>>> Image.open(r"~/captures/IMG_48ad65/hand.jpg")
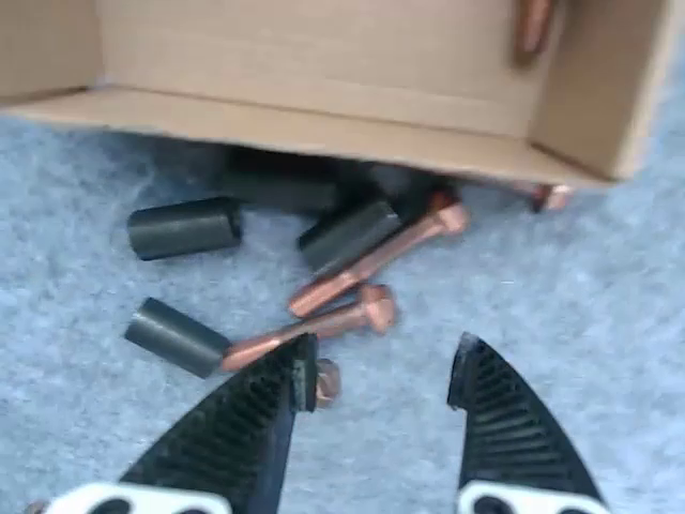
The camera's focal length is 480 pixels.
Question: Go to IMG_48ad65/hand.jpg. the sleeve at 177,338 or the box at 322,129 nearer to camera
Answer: box

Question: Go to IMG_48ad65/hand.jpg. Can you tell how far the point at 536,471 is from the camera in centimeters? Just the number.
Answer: 8.2

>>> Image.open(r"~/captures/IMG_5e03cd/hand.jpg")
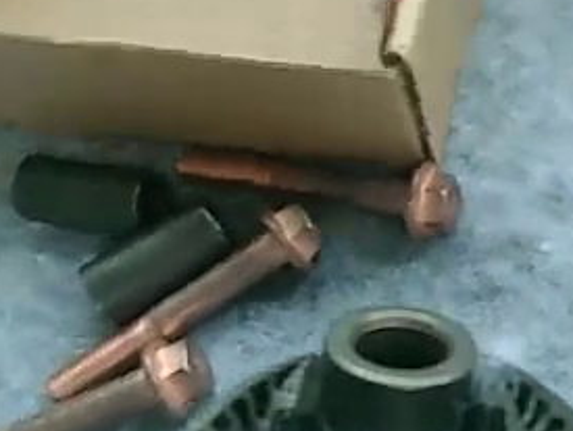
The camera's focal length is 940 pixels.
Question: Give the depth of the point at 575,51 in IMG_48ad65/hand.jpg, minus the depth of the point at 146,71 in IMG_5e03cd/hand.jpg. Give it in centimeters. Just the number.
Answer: -8.9

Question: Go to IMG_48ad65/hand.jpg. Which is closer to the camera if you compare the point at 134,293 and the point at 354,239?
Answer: point at 354,239

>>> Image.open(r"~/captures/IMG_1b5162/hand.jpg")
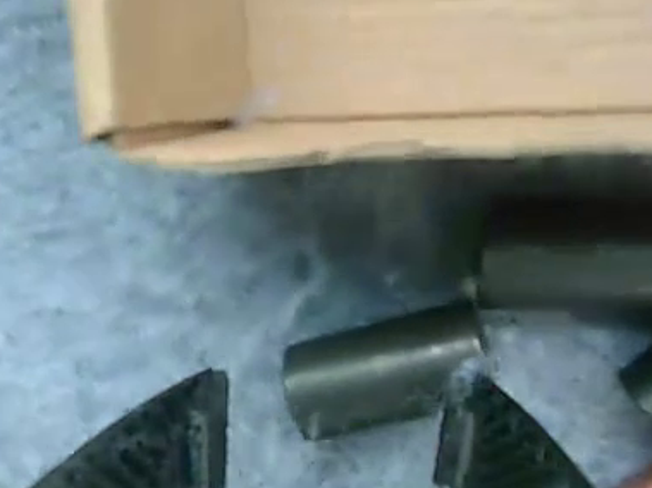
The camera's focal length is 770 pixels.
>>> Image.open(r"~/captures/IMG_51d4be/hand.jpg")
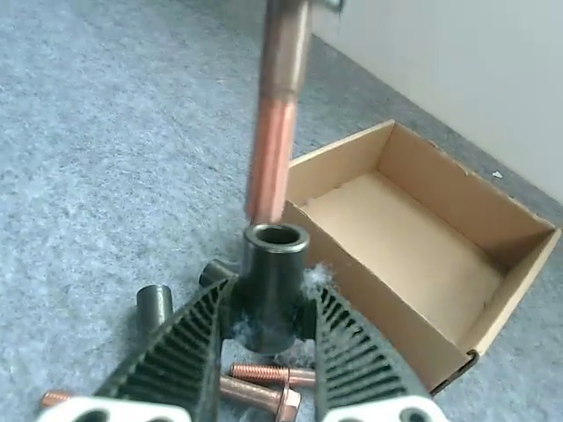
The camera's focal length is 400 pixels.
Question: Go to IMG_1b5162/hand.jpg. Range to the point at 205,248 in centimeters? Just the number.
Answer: 14.6

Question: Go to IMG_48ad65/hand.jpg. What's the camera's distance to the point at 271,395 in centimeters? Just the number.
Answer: 10.3

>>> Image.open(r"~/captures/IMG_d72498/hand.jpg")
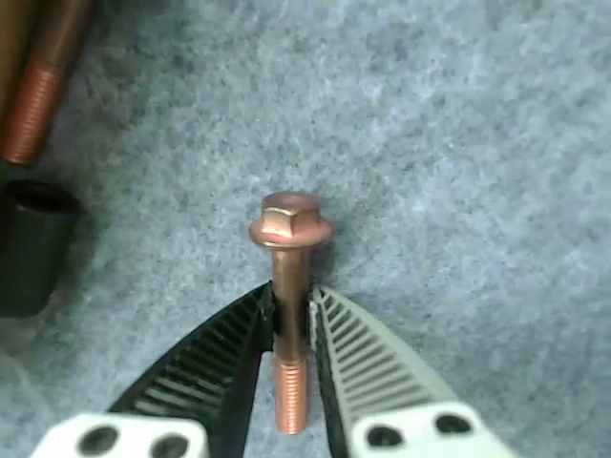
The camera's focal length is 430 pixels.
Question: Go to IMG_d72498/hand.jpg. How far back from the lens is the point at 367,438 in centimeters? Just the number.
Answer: 7.2

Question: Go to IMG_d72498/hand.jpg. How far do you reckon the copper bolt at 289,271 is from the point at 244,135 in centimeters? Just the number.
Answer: 3.7

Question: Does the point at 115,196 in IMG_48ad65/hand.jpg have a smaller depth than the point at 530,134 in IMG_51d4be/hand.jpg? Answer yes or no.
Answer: Yes

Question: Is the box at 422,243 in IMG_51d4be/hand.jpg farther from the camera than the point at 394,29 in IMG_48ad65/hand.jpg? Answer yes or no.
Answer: Yes

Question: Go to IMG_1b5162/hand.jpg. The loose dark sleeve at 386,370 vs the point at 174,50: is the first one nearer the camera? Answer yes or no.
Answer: No

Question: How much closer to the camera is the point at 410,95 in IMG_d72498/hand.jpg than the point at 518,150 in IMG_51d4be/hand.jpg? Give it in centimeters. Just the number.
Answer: 31.8

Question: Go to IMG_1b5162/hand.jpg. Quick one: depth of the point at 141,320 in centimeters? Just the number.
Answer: 15.2

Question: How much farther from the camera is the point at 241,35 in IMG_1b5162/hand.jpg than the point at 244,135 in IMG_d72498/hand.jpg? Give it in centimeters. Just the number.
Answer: 2.2

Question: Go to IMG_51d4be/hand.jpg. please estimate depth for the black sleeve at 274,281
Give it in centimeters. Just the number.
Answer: 10.5

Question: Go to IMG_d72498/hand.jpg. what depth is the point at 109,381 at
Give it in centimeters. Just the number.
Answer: 13.9

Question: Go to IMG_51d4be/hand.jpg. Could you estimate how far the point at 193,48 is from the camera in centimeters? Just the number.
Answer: 45.1

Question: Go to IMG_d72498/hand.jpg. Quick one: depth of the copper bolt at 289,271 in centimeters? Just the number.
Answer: 10.6

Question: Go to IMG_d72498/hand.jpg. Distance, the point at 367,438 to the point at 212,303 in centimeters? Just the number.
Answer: 6.8

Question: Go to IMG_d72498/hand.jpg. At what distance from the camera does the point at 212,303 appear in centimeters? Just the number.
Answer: 12.7

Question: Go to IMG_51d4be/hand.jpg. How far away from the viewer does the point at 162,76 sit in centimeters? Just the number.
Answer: 39.1

